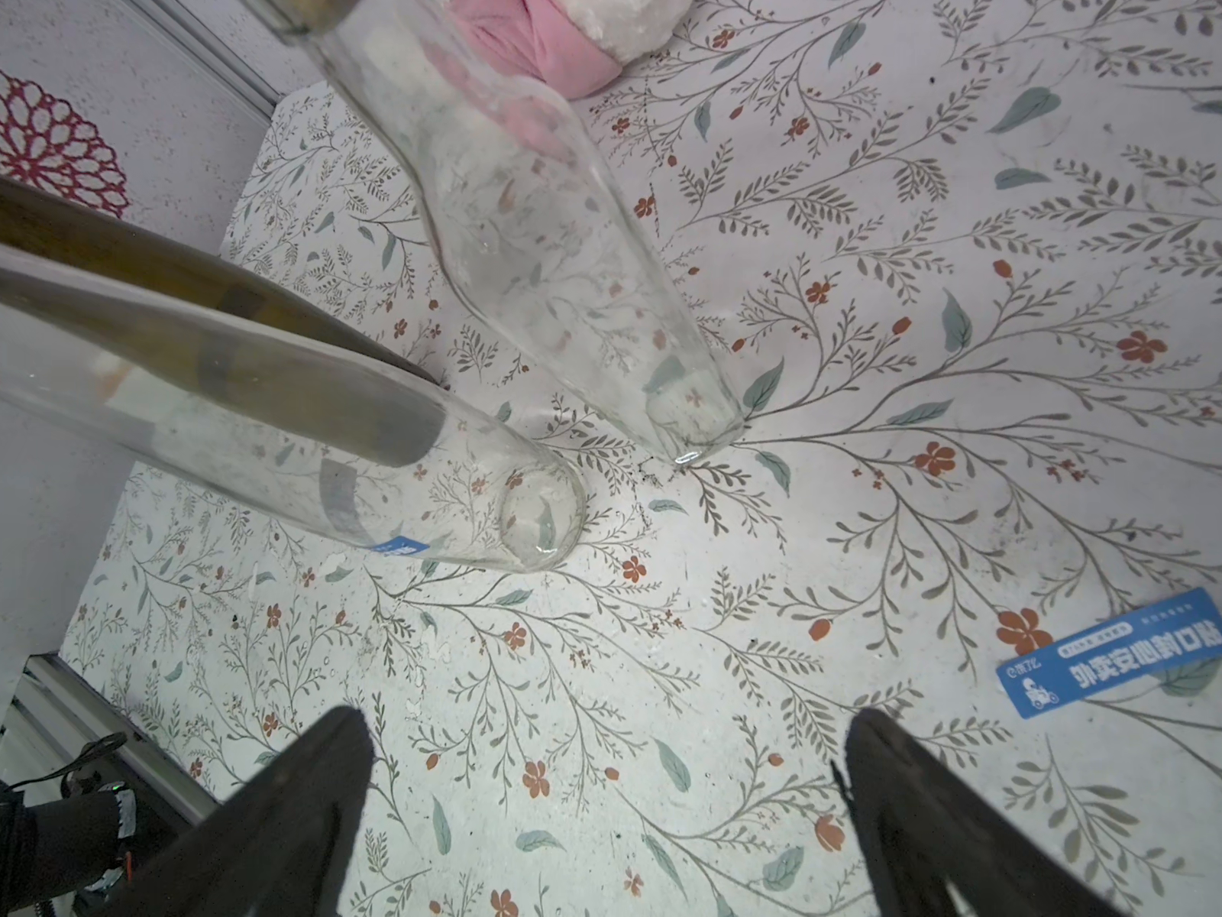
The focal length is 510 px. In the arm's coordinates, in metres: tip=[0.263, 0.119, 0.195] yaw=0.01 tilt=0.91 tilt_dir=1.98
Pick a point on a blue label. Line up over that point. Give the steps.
Blue label: pixel (1114, 653)
Going straight down, the gripper lands at: (778, 687)
Offset right in the image: about 0.131 m
Offset up in the image: about 0.016 m
Image right, in the arm's axes = (cos(yaw), sin(yaw)) = (cos(0.01), sin(0.01)) = (1.000, 0.010)
Image up, in the arm's axes = (-sin(yaw), cos(yaw)) = (-0.010, 1.000)
Move = offset right * image right + offset up * image up = 0.131 * (1.000, 0.010) + 0.016 * (-0.010, 1.000) = (0.131, 0.017) m
Goal = tip + move = (0.263, 0.119) + (0.131, 0.017) = (0.394, 0.136) m
Length of the move = sqrt(0.131^2 + 0.017^2) = 0.132 m
Lined up before the move (within 0.02 m)? 0.132 >= 0.02, so no
